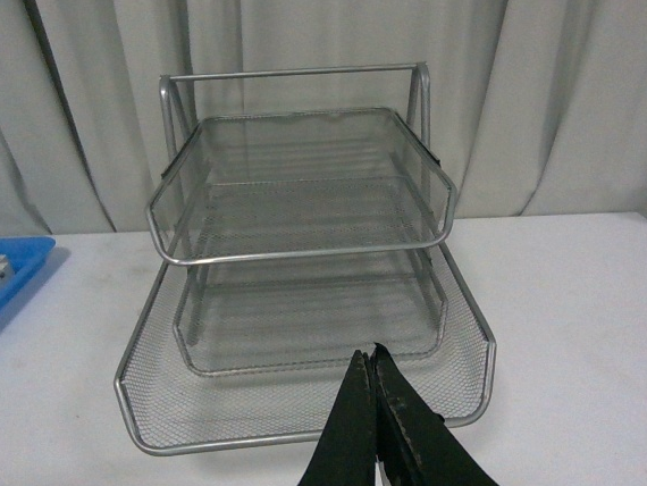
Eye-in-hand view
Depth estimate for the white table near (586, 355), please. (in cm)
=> 48.8 cm.
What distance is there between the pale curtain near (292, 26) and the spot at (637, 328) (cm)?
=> 55.9 cm.
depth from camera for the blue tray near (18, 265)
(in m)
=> 0.657 m.
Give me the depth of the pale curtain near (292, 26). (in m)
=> 0.592 m.
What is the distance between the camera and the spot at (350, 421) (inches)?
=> 2.9 in.
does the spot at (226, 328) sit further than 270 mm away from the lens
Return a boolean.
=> True
